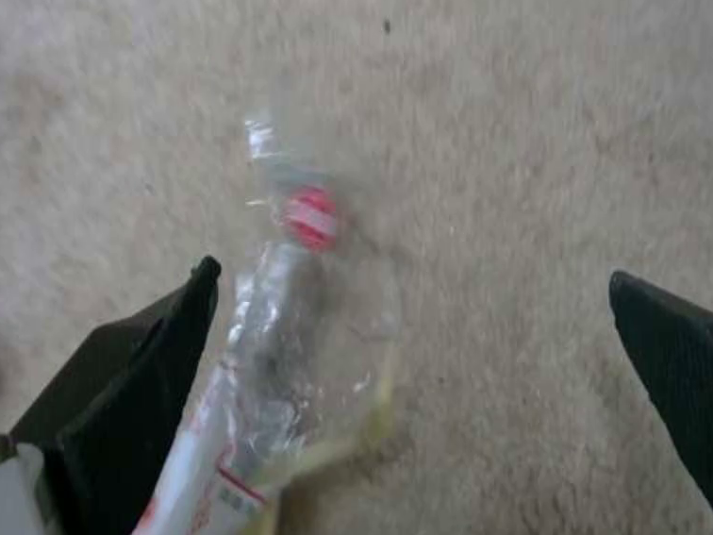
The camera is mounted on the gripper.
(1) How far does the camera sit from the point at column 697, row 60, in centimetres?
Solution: 20.0 centimetres
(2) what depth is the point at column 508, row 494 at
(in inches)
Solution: 5.2 inches
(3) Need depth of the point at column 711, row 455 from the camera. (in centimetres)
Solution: 8.1 centimetres
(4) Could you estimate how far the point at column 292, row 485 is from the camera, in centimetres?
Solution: 13.5 centimetres
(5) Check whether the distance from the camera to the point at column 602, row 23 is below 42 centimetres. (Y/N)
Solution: Y
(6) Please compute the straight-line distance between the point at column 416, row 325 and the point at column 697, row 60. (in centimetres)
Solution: 16.4 centimetres
